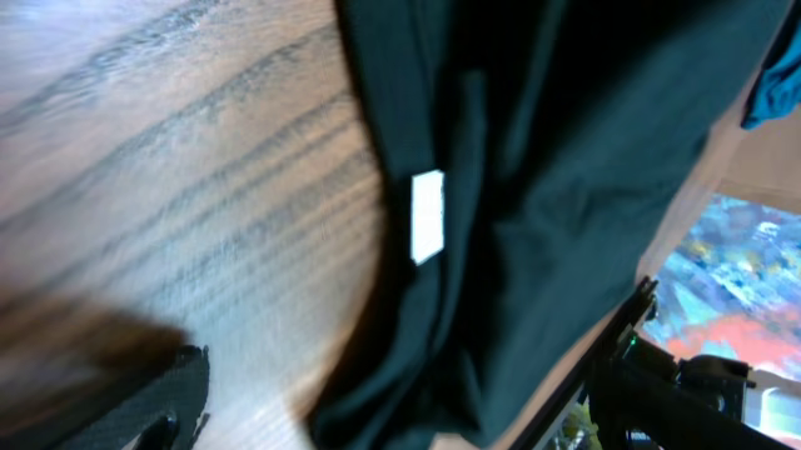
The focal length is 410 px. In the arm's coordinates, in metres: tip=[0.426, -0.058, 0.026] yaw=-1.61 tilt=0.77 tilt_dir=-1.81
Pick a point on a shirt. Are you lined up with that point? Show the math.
Shirt: at (550, 188)
Going straight down, the gripper lands at: (309, 287)
Gap right in the picture: about 0.072 m
Gap up in the picture: about 0.019 m
Picture right, in the arm's axes = (cos(yaw), sin(yaw)) = (cos(-1.61), sin(-1.61)) = (-0.039, -0.999)
Picture up, in the arm's axes = (-sin(yaw), cos(yaw)) = (0.999, -0.039)
Move = gap right * picture right + gap up * picture up = 0.072 * (-0.039, -0.999) + 0.019 * (0.999, -0.039) = (0.016, -0.073) m
Target = tip + move = (0.426, -0.058) + (0.016, -0.073) = (0.442, -0.131) m
Distance to move = sqrt(0.016^2 + (-0.073)^2) = 0.075 m
Lined up (within 0.02 m)? 0.075 >= 0.02, so no
